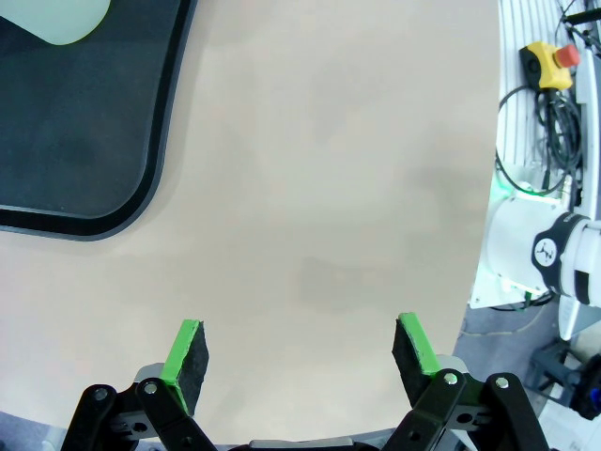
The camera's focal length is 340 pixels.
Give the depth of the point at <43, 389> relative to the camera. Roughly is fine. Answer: 23 cm.
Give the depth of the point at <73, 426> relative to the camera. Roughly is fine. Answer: 7 cm.
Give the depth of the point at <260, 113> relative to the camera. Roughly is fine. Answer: 24 cm.
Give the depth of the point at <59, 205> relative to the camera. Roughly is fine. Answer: 21 cm.
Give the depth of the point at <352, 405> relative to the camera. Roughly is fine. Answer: 31 cm.
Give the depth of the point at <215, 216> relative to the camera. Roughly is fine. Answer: 24 cm.
